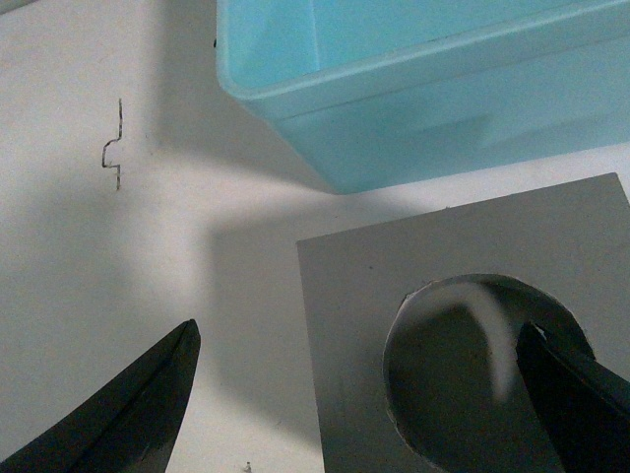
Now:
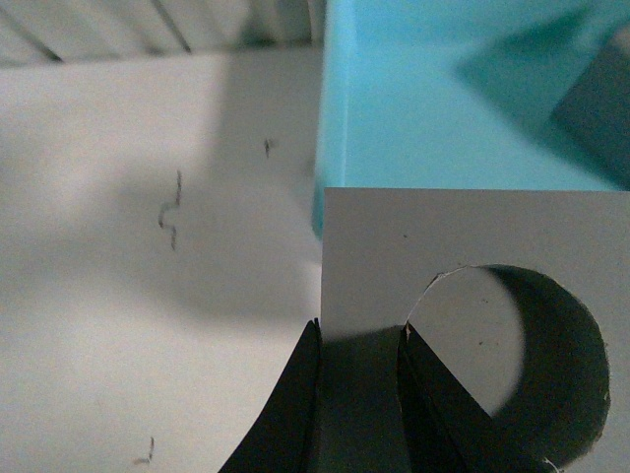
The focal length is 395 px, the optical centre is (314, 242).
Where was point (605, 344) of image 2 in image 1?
moved
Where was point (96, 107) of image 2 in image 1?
[31, 53]
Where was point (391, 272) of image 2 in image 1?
moved
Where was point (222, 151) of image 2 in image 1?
[167, 64]
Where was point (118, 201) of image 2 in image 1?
[61, 149]
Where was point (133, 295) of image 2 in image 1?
[82, 251]
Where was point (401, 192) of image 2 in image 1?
moved
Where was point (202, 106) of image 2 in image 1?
[140, 20]
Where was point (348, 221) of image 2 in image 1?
moved
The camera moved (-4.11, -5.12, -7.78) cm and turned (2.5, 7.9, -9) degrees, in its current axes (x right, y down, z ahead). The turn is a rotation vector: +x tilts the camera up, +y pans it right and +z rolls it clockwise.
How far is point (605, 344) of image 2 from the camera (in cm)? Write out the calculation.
Same point in image 1: it moved, so can't triangulate
Depth by eye ≈ 9.2 cm
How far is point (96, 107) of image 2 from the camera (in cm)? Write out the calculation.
Same point in image 1: (31, 53)
Lens distortion: small
Without the rotation = (31, 53) rotated by (-2.5, -7.9, 9) degrees = (-16, 4)
Disparity in x = -16 - 96 = -112 px
Pixels from centre = -16 - 314 = -330 px
Depth = (focal length × move right - pixels from centre × move ahead) / disparity = (395 × (-4.11) - (-330) × (-7.78)) / (-112) = (-1623.45 - 2567.4) / (-112) = -4190.85 / (-112) = 37.4 cm
